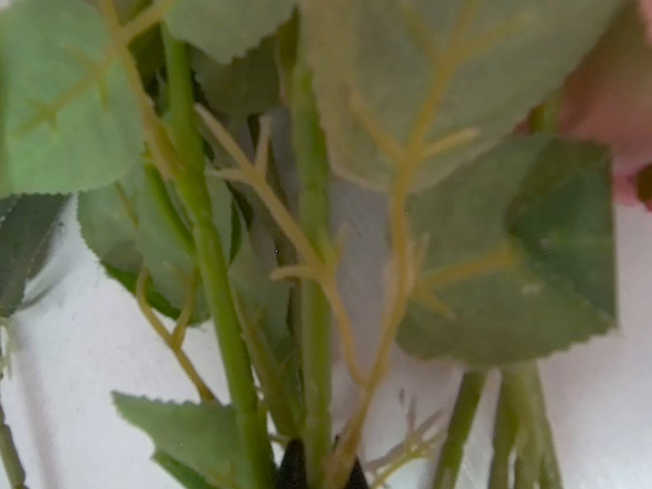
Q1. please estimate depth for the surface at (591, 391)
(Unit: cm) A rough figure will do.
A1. 10 cm.

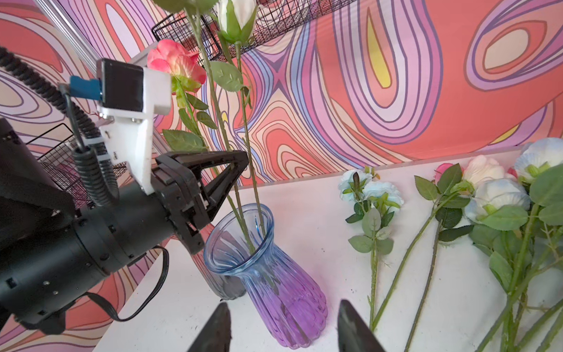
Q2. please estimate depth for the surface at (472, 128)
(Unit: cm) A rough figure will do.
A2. 51 cm.

